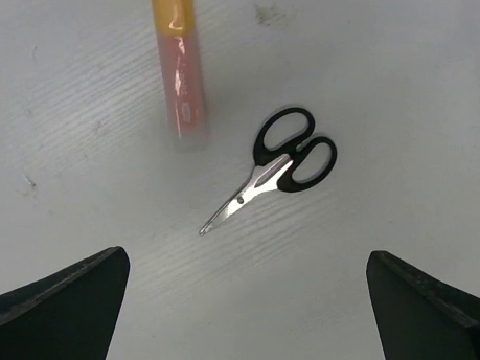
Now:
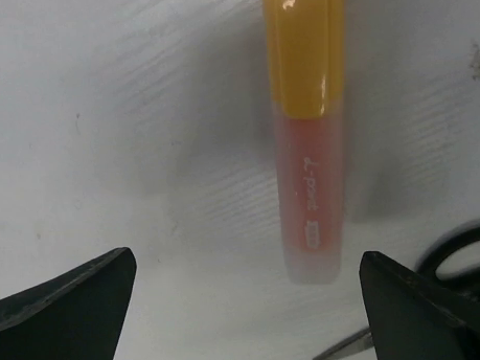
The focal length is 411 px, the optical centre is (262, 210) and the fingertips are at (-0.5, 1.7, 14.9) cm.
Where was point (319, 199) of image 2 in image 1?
[188, 87]
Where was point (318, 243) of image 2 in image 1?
[190, 118]
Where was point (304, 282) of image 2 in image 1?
[185, 151]
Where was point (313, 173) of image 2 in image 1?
[182, 70]
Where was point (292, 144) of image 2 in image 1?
[168, 52]
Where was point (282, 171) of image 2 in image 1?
[164, 71]
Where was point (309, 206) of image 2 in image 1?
[182, 92]
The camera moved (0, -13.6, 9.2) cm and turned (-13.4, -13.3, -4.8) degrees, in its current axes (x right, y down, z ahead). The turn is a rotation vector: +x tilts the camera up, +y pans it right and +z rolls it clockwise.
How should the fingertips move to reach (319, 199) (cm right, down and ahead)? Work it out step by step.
In image 1: (188, 87)
Lens distortion: small
Corrected for the turn = (188, 87) rotated by (13.4, 13.3, 4.8) degrees = (298, -28)
Shift in y = -28 - 199 = -227 px
Pixels from centre = -28 - 210 = -238 px
Depth = (focal length * move down - pixels from centre * move ahead) / shift = (411 * (-13.6) - (-238) * 9.2) / (-227) = (-5589.6 - (-2189.6)) / (-227) = -3400 / (-227) = 15.0 cm
Right of the camera = (x - centre x) * depth / focal length = (319 - 262) * 15.0 / 411 = 2.1 cm
Down from the camera = (y - centre y) * depth / focal length = (199 - 210) * 15.0 / 411 = -0.4 cm
From the fingertips = (right, down, depth) - fingertips = (2.1, -0.4, 15.0) - (-0.5, 1.7, 14.9) = (2.6, -2.1, 0.1) cm
Would the fingertips close on that exact spot? no
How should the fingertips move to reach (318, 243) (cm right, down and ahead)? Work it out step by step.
In image 1: (190, 118)
Lens distortion: small
Corrected for the turn = (190, 118) rotated by (13.4, 13.3, 4.8) degrees = (297, 9)
Shift in y = 9 - 243 = -234 px
Pixels from centre = 9 - 210 = -201 px
Depth = (focal length * move down - pixels from centre * move ahead) / shift = (411 * (-13.6) - (-201) * 9.2) / (-234) = (-5589.6 - (-1849.2)) / (-234) = -3740.4 / (-234) = 16.0 cm
Right of the camera = (x - centre x) * depth / focal length = (318 - 262) * 16.0 / 411 = 2.2 cm
Down from the camera = (y - centre y) * depth / focal length = (243 - 210) * 16.0 / 411 = 1.3 cm
From the fingertips = (right, down, depth) - fingertips = (2.2, 1.3, 16.0) - (-0.5, 1.7, 14.9) = (2.7, -0.4, 1.1) cm
Would the fingertips close on that exact spot? maybe
